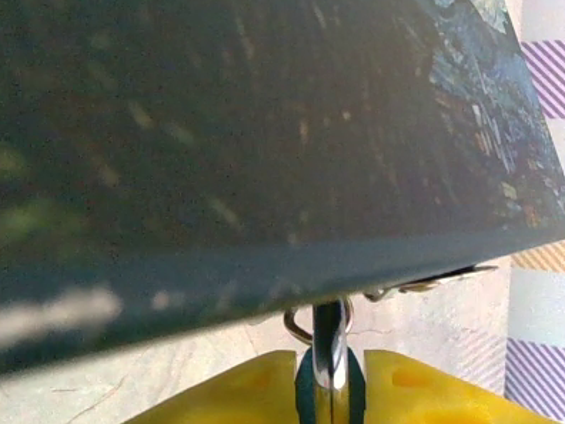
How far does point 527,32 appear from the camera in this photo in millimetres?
611

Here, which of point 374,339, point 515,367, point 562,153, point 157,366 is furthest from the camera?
point 515,367

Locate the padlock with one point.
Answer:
(334,407)

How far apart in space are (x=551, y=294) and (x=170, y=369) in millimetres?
569

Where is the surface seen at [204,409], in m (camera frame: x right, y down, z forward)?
(-0.010, 0.025, 0.074)

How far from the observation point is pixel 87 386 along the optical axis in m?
0.163

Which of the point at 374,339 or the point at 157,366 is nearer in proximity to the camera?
the point at 157,366

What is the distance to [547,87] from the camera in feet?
1.991

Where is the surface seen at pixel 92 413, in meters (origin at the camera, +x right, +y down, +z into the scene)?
(-0.053, 0.056, 0.165)

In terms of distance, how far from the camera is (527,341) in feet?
2.162

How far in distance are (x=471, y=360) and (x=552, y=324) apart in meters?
0.208

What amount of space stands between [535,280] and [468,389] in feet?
2.078

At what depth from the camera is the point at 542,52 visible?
604 millimetres

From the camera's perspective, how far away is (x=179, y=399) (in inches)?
3.04

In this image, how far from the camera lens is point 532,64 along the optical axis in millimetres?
612

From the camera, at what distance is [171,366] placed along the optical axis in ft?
0.621

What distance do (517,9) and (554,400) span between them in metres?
0.450

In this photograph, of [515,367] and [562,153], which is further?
[515,367]
